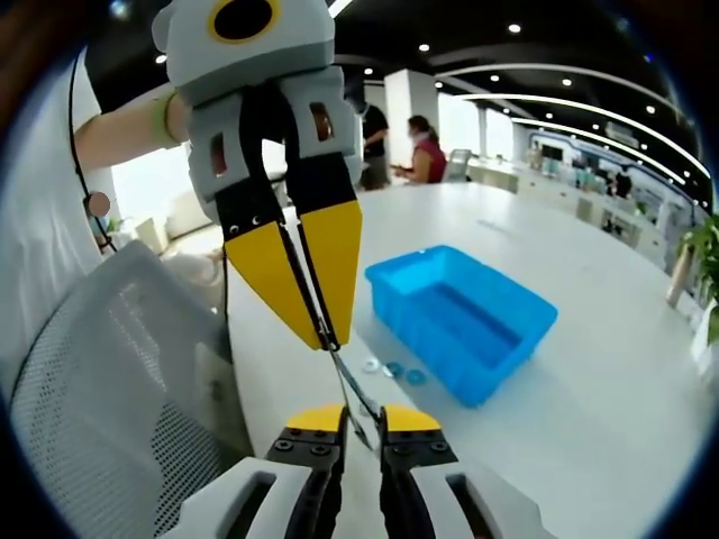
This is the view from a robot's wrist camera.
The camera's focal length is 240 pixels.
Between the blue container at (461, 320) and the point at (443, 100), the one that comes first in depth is the blue container at (461, 320).
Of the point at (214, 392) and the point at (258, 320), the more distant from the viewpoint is the point at (258, 320).
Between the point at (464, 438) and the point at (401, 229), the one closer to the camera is the point at (464, 438).
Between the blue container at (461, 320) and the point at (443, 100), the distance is 5.128 metres.
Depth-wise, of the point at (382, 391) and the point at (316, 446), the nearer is the point at (316, 446).
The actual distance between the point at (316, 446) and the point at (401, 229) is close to 0.465 metres.
